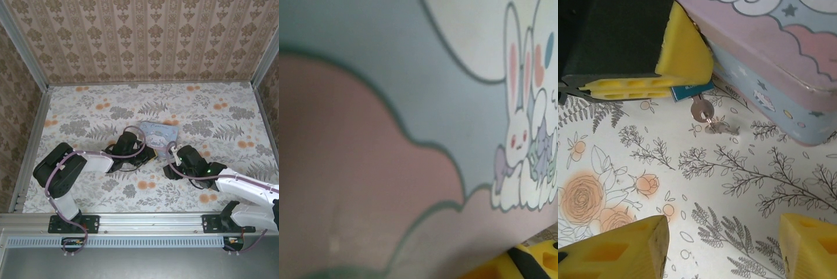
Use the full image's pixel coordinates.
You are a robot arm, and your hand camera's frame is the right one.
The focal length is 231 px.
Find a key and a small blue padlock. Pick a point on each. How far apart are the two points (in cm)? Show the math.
Key: pixel (701, 111), depth: about 14.4 cm
Small blue padlock: pixel (689, 90), depth: about 12.8 cm
Offset in the image plane: about 1.1 cm
Depth offset = 14.4 - 12.8 = 1.6 cm
Straight-line distance = sqrt(offset in the image plane^2 + depth offset^2) = sqrt(1.1^2 + 1.6^2) = 1.9 cm
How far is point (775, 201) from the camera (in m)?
0.155
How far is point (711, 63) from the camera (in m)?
0.128
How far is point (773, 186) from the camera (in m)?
0.157
